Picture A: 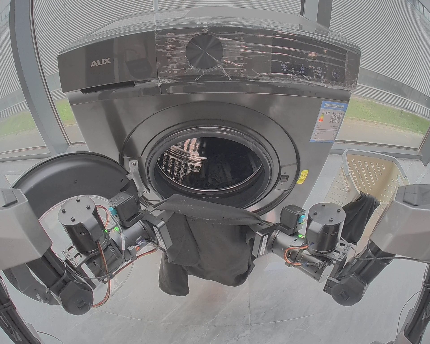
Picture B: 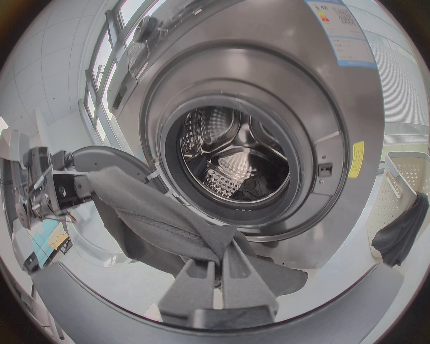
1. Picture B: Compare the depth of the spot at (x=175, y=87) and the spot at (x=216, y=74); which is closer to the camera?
the spot at (x=216, y=74)
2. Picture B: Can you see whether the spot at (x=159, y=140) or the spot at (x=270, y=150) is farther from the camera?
the spot at (x=270, y=150)
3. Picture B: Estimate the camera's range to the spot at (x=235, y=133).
45.0 centimeters
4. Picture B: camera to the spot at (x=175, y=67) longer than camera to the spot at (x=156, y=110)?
no
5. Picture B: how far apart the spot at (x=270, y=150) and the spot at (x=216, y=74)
37.5 centimeters
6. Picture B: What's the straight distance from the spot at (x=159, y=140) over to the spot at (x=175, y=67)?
15.7 centimeters
